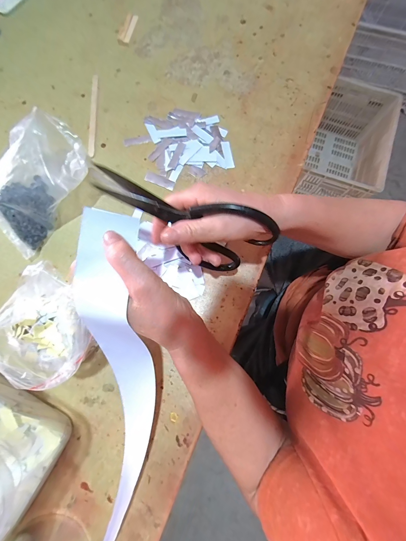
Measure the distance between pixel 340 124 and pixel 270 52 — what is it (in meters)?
1.05

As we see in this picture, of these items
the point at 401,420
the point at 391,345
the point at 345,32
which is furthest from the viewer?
the point at 345,32

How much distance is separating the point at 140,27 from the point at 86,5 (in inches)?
4.66

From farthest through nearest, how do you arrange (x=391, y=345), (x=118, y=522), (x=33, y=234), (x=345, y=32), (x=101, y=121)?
(x=345, y=32), (x=101, y=121), (x=33, y=234), (x=118, y=522), (x=391, y=345)

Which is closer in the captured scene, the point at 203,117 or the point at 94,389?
the point at 94,389

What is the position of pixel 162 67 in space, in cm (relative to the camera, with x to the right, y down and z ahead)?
(-6.9, -34.5, 41.7)

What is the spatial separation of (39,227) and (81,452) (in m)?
0.30

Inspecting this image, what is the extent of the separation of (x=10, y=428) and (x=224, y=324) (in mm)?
259

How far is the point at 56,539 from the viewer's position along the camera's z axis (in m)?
0.28

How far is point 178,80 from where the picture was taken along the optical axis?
0.42m

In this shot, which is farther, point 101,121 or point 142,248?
point 101,121

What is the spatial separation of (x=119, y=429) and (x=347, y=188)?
41.89 inches

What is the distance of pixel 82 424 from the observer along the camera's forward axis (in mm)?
306

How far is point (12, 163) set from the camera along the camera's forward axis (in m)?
0.30

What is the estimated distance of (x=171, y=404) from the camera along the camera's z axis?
311mm

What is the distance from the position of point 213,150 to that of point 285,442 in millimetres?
417

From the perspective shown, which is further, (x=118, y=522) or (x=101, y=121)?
(x=101, y=121)

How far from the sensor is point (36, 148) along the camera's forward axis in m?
0.30

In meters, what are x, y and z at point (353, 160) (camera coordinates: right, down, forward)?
(0.749, -0.546, 1.219)

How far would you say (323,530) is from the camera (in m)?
0.20

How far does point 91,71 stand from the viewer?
0.42 m

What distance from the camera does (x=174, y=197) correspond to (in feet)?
0.82

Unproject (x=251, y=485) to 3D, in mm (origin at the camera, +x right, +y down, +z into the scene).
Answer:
(56, 247, 282)
